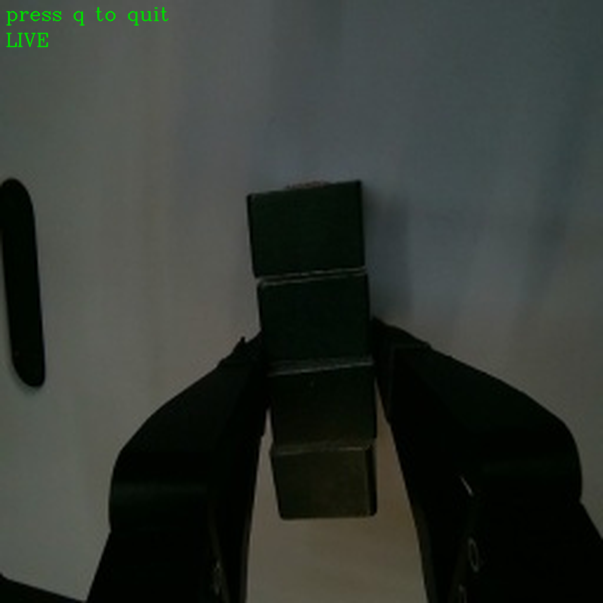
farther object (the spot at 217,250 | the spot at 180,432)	the spot at 217,250
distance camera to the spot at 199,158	16.6 centimeters
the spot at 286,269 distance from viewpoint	12.6 centimeters
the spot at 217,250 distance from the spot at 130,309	5.5 centimeters
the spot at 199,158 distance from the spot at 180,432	11.3 centimeters
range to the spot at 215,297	17.6 centimeters
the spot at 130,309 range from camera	18.7 centimeters
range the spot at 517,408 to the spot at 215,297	13.2 centimeters
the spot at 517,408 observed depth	8.0 centimeters
